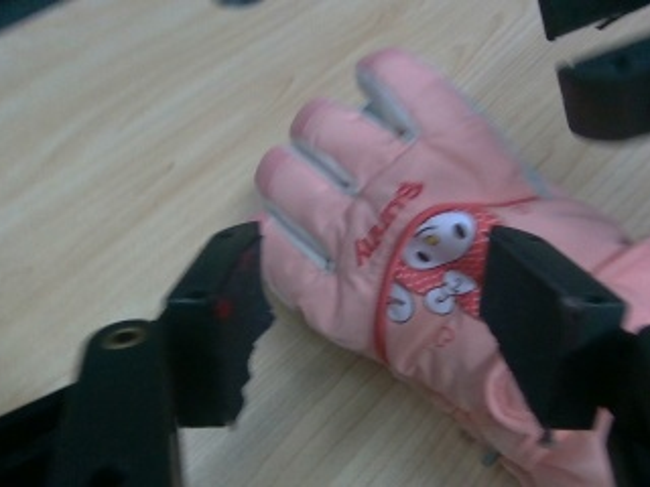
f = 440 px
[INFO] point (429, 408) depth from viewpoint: 19.1 cm.
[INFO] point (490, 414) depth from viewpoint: 12.7 cm.
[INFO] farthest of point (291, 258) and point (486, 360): Point (291, 258).
